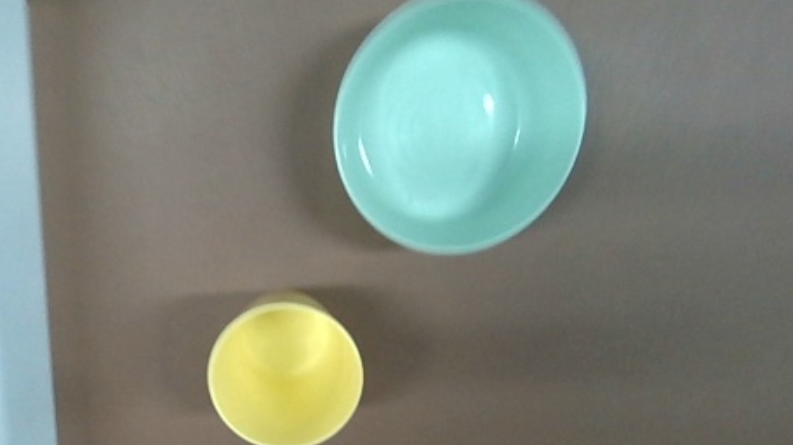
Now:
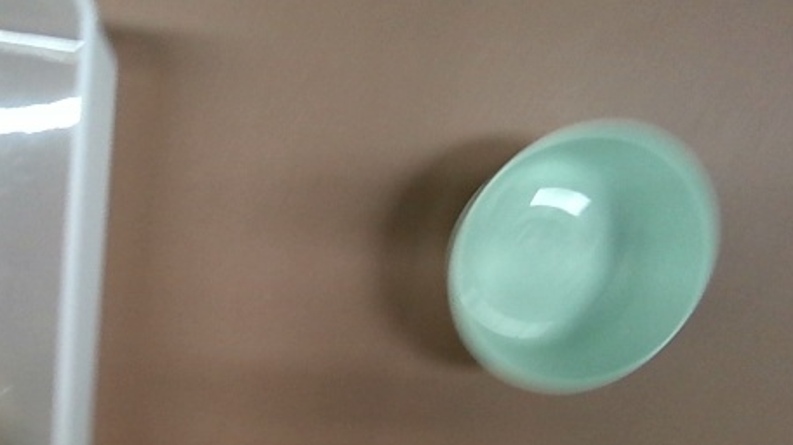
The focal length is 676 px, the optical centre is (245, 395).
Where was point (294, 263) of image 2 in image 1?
[207, 164]
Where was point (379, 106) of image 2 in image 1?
[264, 5]
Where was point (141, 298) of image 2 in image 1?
[75, 212]
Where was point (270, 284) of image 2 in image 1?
[187, 186]
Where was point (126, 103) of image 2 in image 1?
[38, 33]
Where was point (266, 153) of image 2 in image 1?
[167, 63]
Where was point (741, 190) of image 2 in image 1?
[634, 40]
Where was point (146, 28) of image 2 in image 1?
out of view
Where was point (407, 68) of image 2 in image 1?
out of view
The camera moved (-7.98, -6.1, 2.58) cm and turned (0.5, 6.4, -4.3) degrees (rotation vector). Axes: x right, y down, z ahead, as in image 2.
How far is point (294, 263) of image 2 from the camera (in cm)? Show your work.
Match in image 1: (207, 164)
Lens distortion: small
With the camera's turn undone = (207, 164) rotated by (-0.5, -6.4, 4.3) degrees = (148, 163)
Shift in x = 148 - 294 = -146 px
Pixels from centre = 148 - 245 = -97 px
Depth = (focal length * move right - pixels from centre * move ahead) / shift = (676 * (-7.98) - (-97) * 2.58) / (-146) = (-5394.48 - (-250.26)) / (-146) = -5144.22 / (-146) = 35.2 cm
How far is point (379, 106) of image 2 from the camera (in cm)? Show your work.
Match in image 1: (264, 5)
Lens distortion: small
With the camera's turn undone = (264, 5) rotated by (-0.5, -6.4, 4.3) degrees = (217, 12)
Shift in x = 217 - 379 = -162 px
Pixels from centre = 217 - 245 = -28 px
Depth = (focal length * move right - pixels from centre * move ahead) / shift = (676 * (-7.98) - (-28) * 2.58) / (-162) = (-5394.48 - (-72.24)) / (-162) = -5322.24 / (-162) = 32.9 cm
